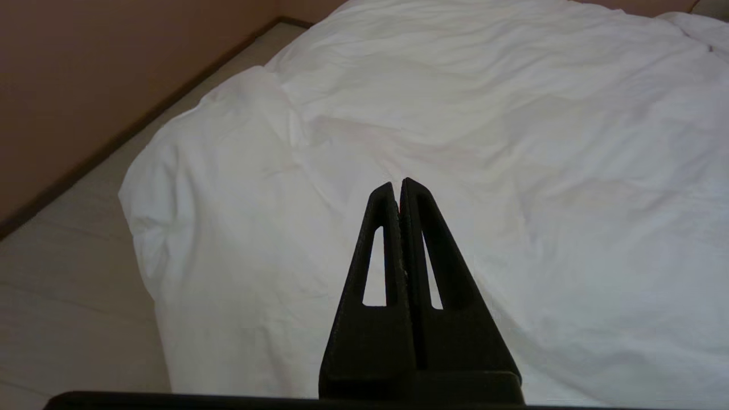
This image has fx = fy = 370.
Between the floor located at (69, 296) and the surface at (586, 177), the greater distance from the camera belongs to the floor located at (69, 296).
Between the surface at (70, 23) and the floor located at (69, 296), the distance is 74.7 cm.
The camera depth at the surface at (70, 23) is 101.4 cm.
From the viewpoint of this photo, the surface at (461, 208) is 45.1 cm away.
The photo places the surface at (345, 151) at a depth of 47.2 cm.
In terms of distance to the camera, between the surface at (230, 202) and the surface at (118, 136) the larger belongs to the surface at (118, 136).
